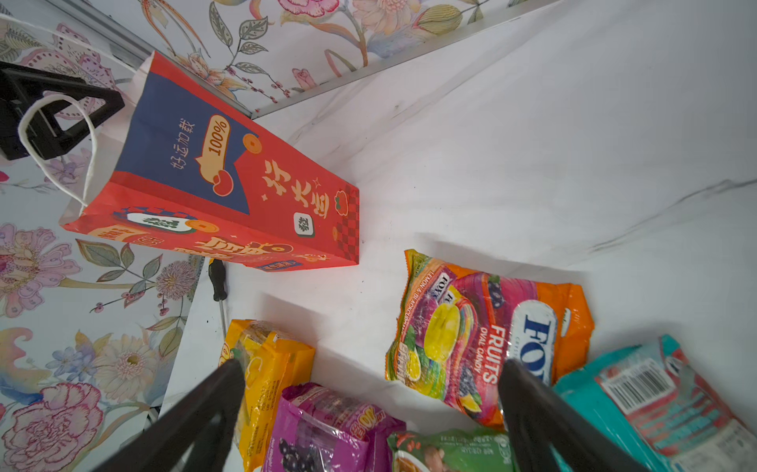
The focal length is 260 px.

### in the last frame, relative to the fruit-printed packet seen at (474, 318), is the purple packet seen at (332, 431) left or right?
left

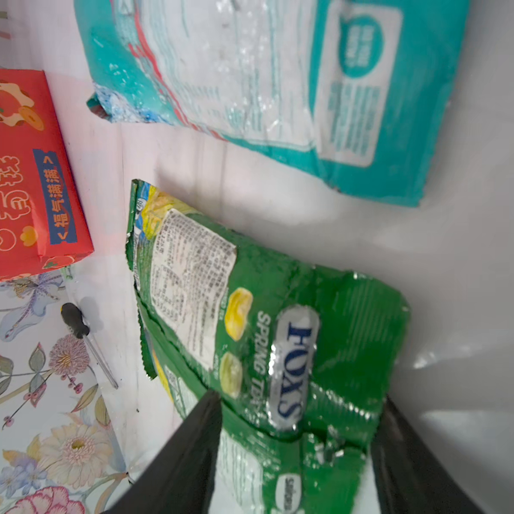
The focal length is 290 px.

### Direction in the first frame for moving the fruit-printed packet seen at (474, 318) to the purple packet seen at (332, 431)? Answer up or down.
down

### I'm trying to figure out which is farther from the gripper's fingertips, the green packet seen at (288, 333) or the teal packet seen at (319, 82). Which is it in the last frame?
teal packet

